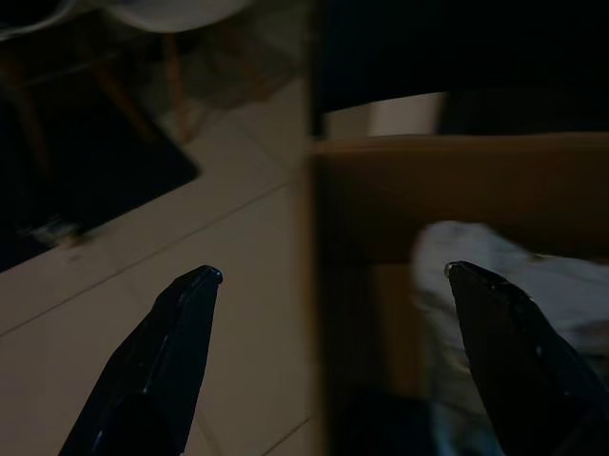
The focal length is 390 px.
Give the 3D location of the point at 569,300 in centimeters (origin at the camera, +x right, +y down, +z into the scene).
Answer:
(21.4, 6.3, 31.9)

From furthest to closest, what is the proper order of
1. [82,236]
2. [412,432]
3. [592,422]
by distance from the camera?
[82,236]
[412,432]
[592,422]

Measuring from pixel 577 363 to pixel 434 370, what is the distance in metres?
0.350

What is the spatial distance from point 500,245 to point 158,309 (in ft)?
1.173

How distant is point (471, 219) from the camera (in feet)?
1.337

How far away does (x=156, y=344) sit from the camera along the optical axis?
7.3 centimetres

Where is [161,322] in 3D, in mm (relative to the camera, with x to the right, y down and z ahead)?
(-29, 20, 78)

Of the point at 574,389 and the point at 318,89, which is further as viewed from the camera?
the point at 318,89

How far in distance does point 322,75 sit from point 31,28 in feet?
3.007

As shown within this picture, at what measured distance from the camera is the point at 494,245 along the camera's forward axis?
364mm

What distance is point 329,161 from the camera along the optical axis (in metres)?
0.352

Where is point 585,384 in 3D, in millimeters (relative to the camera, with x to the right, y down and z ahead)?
(46, 27, 65)

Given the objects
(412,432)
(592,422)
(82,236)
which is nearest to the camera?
(592,422)

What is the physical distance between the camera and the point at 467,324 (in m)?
0.100

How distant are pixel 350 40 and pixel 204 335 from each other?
0.360 metres

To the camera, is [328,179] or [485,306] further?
[328,179]

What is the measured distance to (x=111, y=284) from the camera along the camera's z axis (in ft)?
3.057

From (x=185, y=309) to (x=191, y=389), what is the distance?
18mm

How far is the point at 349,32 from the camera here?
0.379 metres

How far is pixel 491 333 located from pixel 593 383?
2.2 centimetres

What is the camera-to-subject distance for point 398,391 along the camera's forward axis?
15.40 inches

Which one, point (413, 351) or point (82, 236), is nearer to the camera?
point (413, 351)

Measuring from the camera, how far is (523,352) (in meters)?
0.075
